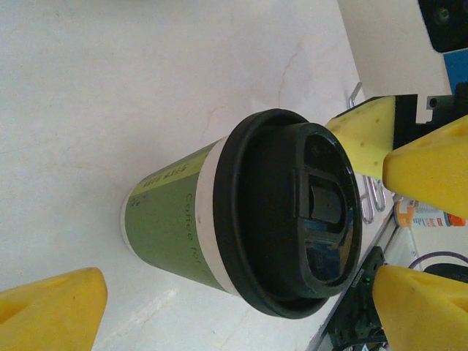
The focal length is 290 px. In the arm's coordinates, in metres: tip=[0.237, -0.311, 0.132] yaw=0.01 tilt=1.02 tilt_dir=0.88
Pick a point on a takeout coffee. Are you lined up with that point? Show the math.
Takeout coffee: pixel (292, 219)
Spot straight below the gripper: (238, 282)
Error right in the picture ≈ 0.009 m
Error up in the picture ≈ 0.020 m
Picture right, in the arm's axes = (cos(yaw), sin(yaw)) = (cos(0.01), sin(0.01)) = (1.000, 0.010)
Picture up, in the arm's axes = (-sin(yaw), cos(yaw)) = (-0.010, 1.000)
Move = error right × picture right + error up × picture up = 0.009 × (1.000, 0.010) + 0.020 × (-0.010, 1.000) = (0.009, 0.020) m
Target = tip + move = (0.237, -0.311) + (0.009, 0.020) = (0.246, -0.291) m
Distance to move = √(0.009² + 0.020²) = 0.022 m
Lined up (within 0.02 m)? 0.022 ≥ 0.02, so no
